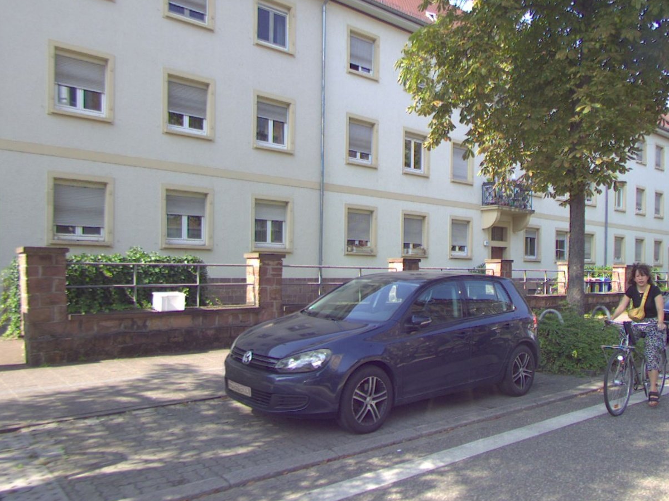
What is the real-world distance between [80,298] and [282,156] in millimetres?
9766

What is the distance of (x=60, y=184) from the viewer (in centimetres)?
1362

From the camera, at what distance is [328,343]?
4942 mm

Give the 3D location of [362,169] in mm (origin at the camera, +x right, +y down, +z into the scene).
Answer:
(983, -2722, 19355)

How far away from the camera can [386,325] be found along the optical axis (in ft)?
17.8

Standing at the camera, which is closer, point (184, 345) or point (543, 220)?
point (184, 345)

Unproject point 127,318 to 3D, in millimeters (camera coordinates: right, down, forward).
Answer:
(-3135, 994, 8467)

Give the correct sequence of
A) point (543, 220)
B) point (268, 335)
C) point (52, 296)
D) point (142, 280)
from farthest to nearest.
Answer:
point (543, 220)
point (142, 280)
point (52, 296)
point (268, 335)

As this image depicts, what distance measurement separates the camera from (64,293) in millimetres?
7946

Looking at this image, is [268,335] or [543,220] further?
[543,220]

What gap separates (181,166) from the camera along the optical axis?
50.3ft

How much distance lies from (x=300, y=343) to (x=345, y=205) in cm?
1400

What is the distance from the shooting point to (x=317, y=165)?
18.2 m

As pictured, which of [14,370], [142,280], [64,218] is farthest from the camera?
[64,218]

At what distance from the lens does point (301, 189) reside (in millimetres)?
17767

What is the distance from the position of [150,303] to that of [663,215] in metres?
35.5

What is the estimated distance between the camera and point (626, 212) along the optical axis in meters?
31.9

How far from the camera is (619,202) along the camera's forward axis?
31629 mm

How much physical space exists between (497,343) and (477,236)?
17581 millimetres

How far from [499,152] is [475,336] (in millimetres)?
6597

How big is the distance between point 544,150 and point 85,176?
1064 cm

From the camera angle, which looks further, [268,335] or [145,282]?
[145,282]

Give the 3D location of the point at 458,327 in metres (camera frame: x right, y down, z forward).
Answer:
(1.34, 0.80, 5.88)
